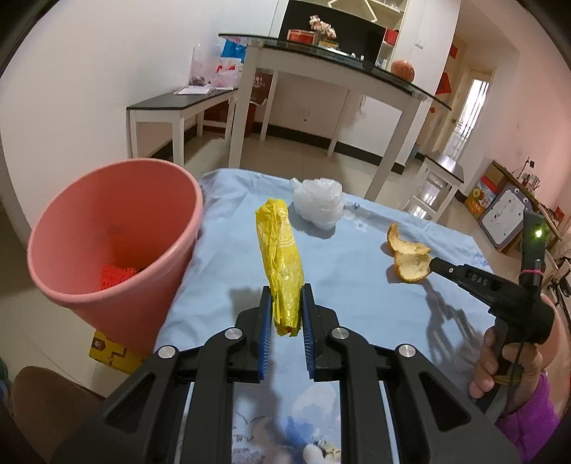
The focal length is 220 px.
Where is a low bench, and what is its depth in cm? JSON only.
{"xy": [178, 104], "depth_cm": 75.4}
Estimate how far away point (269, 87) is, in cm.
144.6
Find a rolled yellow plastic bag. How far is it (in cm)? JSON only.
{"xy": [280, 246], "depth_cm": 13.3}
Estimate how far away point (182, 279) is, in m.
0.176
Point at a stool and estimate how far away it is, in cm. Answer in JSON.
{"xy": [440, 175], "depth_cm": 111.6}
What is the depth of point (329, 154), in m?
1.790
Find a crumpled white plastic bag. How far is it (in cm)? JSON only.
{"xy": [319, 205], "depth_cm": 25.2}
